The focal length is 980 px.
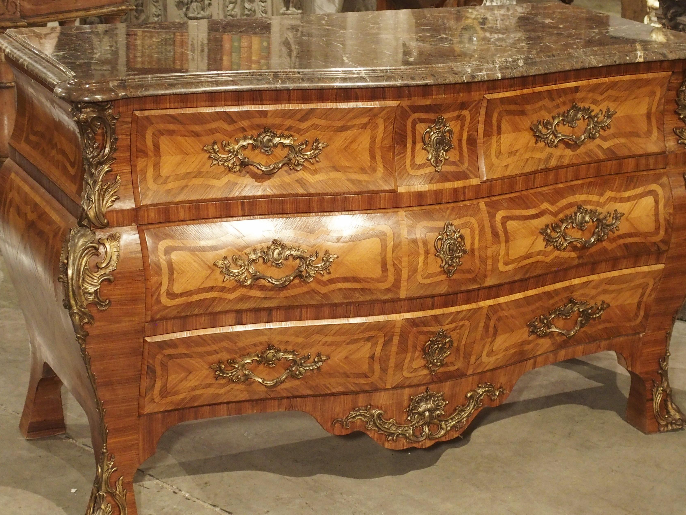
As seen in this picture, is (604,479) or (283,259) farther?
(604,479)

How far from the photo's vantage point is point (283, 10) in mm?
5634

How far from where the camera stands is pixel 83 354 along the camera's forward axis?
7.36 feet

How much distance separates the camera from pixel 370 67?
7.52 feet

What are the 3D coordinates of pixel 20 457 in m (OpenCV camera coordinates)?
(-0.93, 0.58, 2.83)

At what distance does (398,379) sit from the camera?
2534 millimetres

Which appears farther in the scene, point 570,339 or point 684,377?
point 684,377

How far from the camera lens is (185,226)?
2268 mm

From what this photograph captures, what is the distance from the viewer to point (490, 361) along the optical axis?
2638 millimetres

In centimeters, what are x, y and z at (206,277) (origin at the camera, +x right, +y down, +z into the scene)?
(-32, 5, 228)

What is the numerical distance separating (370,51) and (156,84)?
0.61 meters

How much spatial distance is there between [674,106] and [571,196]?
42 cm

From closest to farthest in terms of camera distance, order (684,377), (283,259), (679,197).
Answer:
(283,259) → (679,197) → (684,377)

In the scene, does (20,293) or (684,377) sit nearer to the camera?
(20,293)

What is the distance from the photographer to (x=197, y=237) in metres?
2.27

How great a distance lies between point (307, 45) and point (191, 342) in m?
0.82

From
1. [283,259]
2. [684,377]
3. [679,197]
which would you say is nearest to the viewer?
[283,259]

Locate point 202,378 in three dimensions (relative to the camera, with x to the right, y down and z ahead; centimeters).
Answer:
(-34, 29, 238)

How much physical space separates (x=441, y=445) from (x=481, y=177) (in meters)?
0.89

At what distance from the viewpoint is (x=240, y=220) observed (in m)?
2.30

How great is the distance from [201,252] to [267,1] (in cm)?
369

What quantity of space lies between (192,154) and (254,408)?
66 cm

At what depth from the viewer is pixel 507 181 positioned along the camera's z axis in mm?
2517
